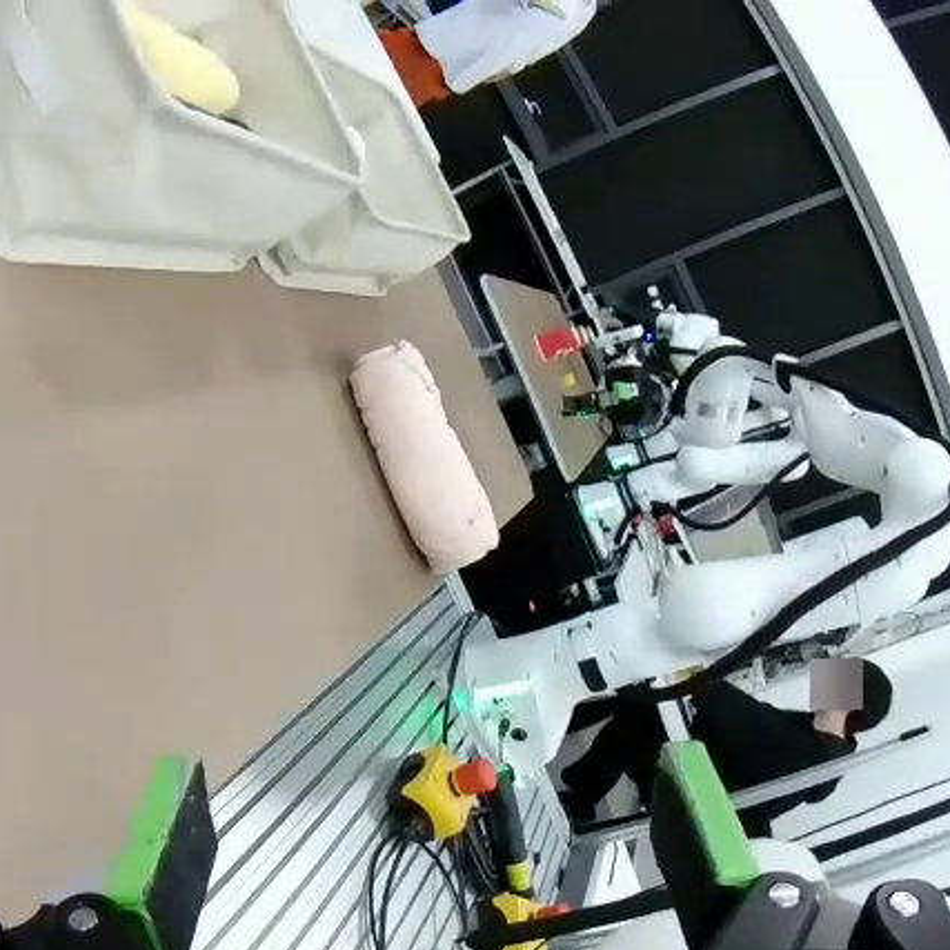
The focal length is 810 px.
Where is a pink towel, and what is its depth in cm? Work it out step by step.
Pixel: (423, 457)
Endpoints: (373, 352), (469, 563)
Size in the image = sqrt((469 - 373)**2 + (563 - 352)**2) = 232 px
Physical size ~ 21.0 cm
Distance from the camera = focal length * physical size / size in the image = 810 * 21.0 / 232 = 73.3 cm
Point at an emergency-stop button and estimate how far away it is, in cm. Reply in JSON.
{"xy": [450, 779], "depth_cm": 83.1}
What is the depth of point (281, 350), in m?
0.652
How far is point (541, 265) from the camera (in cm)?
439.7
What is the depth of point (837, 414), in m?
1.008
